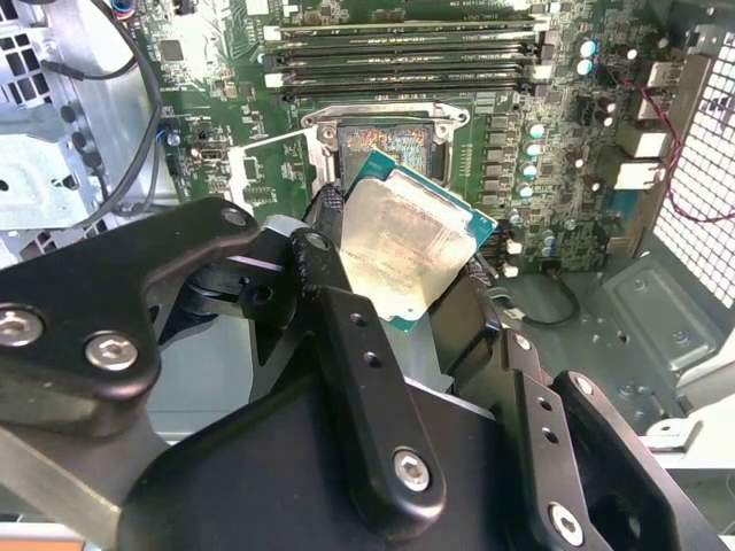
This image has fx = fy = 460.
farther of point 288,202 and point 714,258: Point 288,202
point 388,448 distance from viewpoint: 2.5 inches
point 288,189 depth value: 12.1 inches
